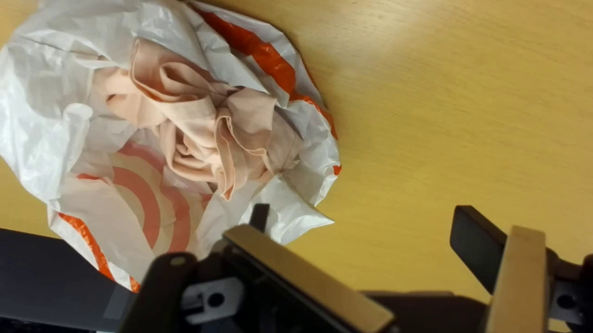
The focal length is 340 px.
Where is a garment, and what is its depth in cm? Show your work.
Location: (231, 142)
Opposite edges: (99, 69), (288, 168)
Apparent size = sqrt((288 - 99)^2 + (168 - 69)^2) = 213 px
Physical size ≈ 18.6 cm
Distance from the camera = focal length * physical size / apparent size = 340 * 18.6 / 213 = 29.7 cm
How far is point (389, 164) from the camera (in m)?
0.450
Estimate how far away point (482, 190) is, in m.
0.473
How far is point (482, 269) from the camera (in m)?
0.137
